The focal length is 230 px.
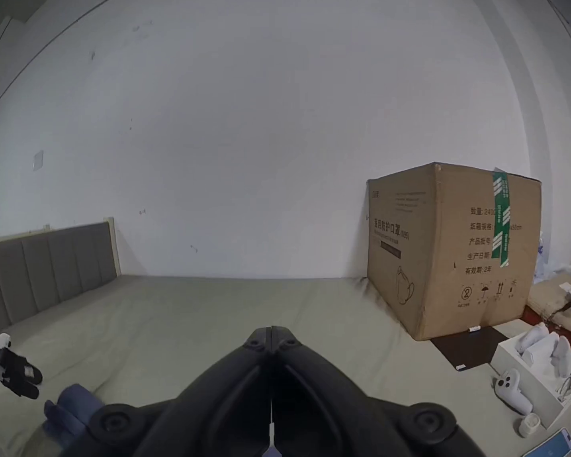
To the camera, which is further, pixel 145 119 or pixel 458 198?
pixel 145 119

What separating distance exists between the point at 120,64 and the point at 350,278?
2.08m

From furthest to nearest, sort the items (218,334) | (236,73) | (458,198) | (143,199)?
(143,199), (236,73), (218,334), (458,198)

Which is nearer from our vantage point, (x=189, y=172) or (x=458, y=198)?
(x=458, y=198)

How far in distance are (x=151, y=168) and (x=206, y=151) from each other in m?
0.36

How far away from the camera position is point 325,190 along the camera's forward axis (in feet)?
3.63

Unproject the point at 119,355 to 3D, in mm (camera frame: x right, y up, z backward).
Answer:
(-455, -352, -445)

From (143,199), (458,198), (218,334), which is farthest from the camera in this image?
(143,199)

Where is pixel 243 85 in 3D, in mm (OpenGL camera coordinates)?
(-216, 774, -1056)

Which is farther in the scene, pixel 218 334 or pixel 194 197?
pixel 194 197

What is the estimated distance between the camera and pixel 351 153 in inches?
42.31

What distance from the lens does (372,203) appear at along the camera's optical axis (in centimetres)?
104.3

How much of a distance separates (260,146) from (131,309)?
3.161ft

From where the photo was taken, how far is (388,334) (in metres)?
0.59

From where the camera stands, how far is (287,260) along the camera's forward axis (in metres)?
1.15

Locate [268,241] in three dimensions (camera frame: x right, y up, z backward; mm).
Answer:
(-84, -65, -1146)

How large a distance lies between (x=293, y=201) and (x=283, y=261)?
0.31 meters

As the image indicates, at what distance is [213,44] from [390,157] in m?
1.21

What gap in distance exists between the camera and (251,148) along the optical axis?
1097 millimetres

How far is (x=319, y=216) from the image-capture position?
1121 mm

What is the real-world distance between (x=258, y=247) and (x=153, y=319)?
62.5 cm

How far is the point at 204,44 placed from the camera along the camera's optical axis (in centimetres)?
102.6

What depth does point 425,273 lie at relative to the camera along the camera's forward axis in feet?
1.77
